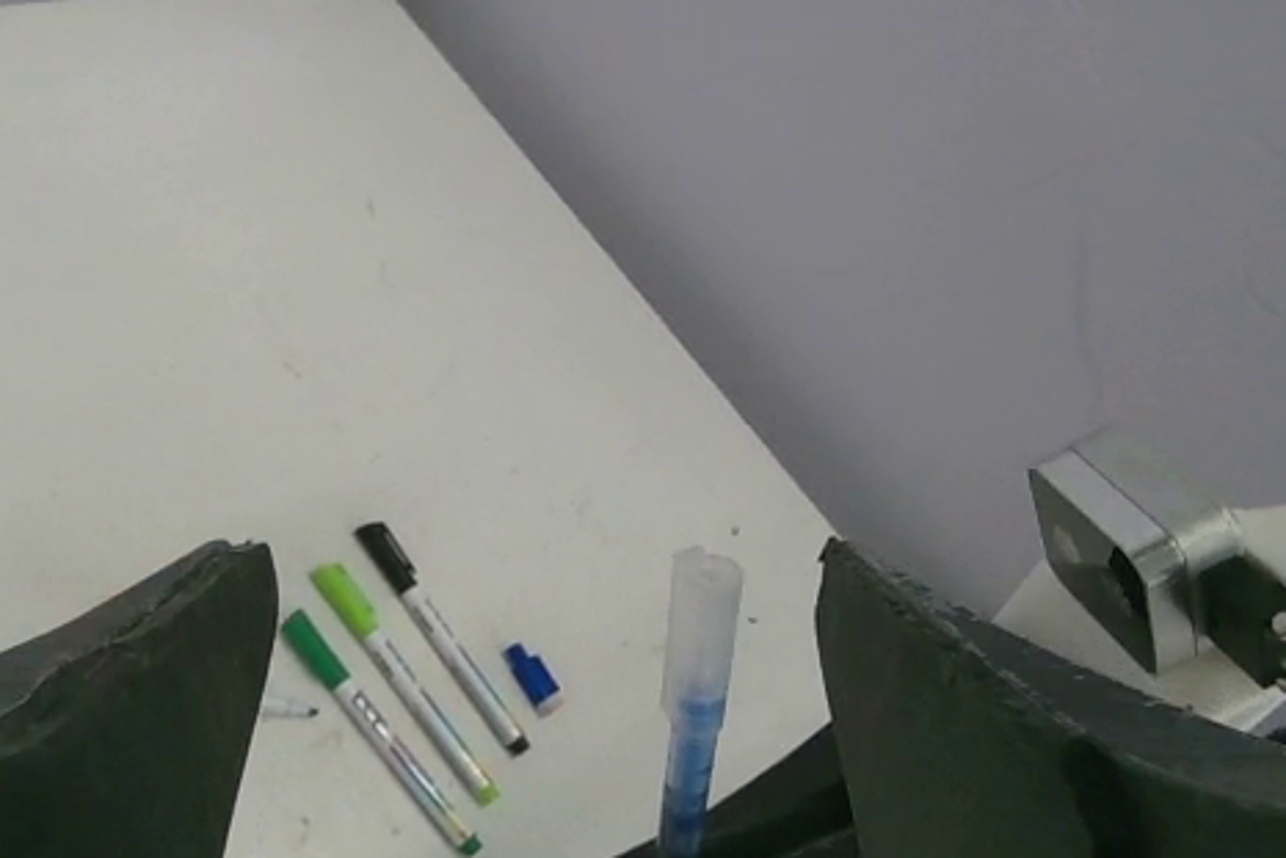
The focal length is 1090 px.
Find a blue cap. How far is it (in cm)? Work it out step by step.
Pixel: (533, 680)
Edge pixels: (513, 647), (554, 709)
Size in the image = sqrt((554 - 513)**2 + (709 - 647)**2) = 74 px
Actual size ~ 3.8 cm
Depth = focal length * actual size / size in the image = 1090 * 3.8 / 74 = 56.0 cm
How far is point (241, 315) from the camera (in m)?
0.60
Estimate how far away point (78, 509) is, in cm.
49.7
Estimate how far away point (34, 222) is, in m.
0.57
